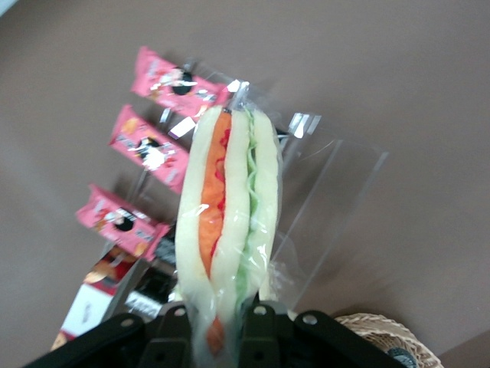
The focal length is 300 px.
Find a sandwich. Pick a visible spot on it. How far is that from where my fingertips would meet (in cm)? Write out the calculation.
Where the fingertips would meet: pixel (229, 285), depth: about 15.5 cm
Sandwich: pixel (227, 222), depth: about 13.1 cm
Ahead = object depth - fingertip depth = 13.1 - 15.5 = -2.4 cm
Right of the fingertips: about 0.0 cm
Down from the fingertips: about -3.6 cm
Total distance = sqrt(ahead^2 + right^2 + down^2) = sqrt((-2.4)^2 + 0.0^2 + (-3.6)^2) = 4.3 cm
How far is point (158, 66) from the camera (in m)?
0.345
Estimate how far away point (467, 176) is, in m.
0.419
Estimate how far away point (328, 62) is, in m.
0.399
